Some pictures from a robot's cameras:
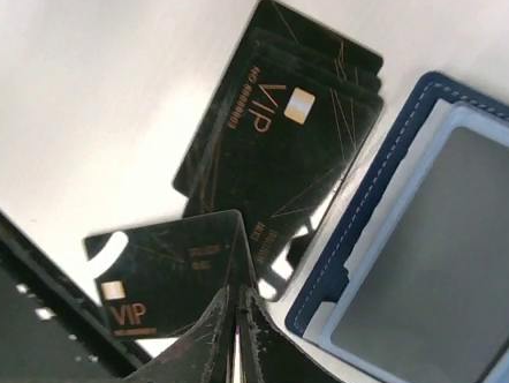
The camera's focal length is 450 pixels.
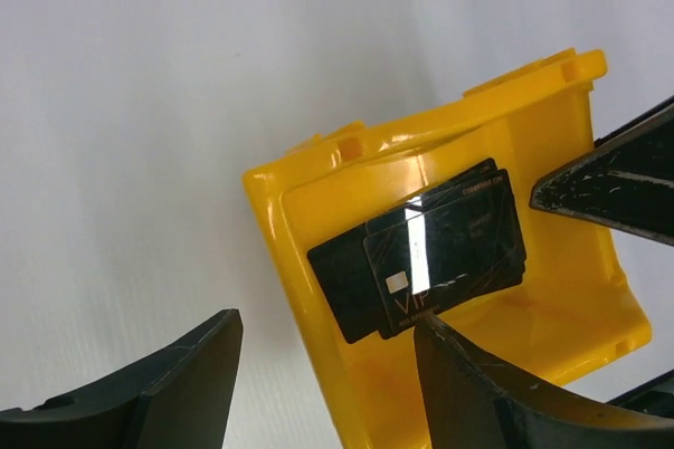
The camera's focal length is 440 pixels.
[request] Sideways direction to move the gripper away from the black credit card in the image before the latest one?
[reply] right
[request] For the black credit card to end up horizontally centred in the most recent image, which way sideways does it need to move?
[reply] left
